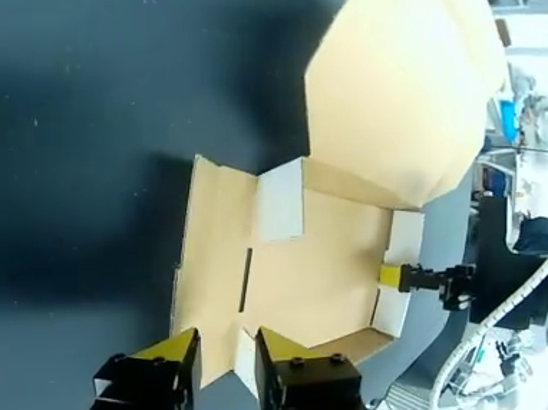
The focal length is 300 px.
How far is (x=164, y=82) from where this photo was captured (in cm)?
14.6

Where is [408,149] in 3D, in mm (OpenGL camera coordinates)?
(101, 42, -208)

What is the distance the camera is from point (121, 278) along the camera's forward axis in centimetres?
13.9

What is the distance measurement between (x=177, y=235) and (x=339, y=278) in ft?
0.532

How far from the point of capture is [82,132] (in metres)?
0.120

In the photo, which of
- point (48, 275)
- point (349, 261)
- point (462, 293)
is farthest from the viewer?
point (349, 261)

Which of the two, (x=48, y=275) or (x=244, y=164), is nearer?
(x=48, y=275)

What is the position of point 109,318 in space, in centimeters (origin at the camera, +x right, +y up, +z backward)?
(-8.6, -6.1, -13.5)

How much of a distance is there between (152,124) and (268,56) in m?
0.098

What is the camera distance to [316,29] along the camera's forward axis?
0.222 m

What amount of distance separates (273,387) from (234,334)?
12.2cm

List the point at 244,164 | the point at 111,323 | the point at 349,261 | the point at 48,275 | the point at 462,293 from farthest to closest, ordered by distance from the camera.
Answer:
1. the point at 349,261
2. the point at 462,293
3. the point at 244,164
4. the point at 111,323
5. the point at 48,275

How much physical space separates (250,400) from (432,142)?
255 mm

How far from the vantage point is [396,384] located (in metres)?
1.637

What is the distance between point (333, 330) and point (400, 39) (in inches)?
9.78

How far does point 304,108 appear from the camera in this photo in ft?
0.711

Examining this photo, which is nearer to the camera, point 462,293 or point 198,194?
point 198,194

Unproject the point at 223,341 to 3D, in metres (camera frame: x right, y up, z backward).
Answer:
(-0.032, -0.092, -0.186)

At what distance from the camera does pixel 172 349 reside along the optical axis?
9.3 centimetres

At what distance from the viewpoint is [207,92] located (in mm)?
164

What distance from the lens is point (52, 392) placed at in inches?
4.33

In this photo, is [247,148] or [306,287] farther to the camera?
[306,287]

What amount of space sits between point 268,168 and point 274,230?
0.046 metres
